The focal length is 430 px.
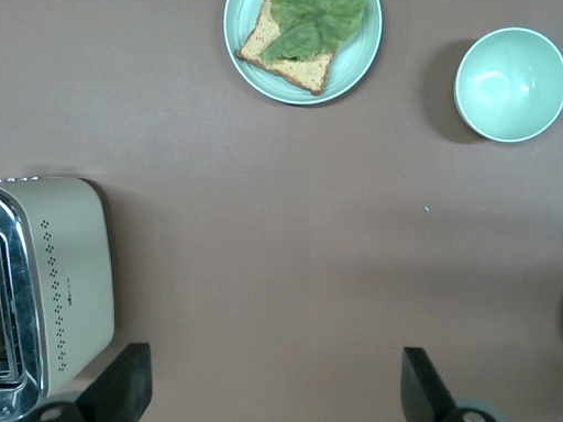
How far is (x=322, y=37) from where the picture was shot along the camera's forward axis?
1.727 feet

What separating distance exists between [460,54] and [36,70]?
1.847ft

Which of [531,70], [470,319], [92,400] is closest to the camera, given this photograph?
[92,400]

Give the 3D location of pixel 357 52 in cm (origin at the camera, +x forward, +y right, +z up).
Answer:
(54.4, 9.9, 20.5)

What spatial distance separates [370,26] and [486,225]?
0.307m

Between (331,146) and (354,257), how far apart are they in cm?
15.5

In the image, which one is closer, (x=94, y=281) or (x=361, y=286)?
(x=94, y=281)

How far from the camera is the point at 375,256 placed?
1.911 feet

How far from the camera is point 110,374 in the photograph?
5.07 inches

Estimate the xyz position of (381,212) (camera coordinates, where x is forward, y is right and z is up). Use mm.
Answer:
(575, 136, -2)

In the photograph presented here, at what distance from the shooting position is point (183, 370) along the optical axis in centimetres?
62.0

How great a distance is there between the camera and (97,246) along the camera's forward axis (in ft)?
1.823

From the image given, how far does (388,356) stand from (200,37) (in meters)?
0.507

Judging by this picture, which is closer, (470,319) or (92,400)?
(92,400)

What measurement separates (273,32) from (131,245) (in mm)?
344

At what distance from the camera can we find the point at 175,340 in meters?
0.615

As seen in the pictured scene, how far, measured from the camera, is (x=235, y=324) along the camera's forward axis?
1.989 ft

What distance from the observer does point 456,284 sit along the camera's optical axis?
57.9 centimetres

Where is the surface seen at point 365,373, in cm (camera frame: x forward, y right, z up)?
(60.2, 12.0, -23.1)

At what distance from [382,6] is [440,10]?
0.076 metres

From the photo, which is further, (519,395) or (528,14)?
(519,395)

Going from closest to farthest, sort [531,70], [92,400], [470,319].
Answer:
[92,400] → [531,70] → [470,319]

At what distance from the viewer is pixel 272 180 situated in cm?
58.0
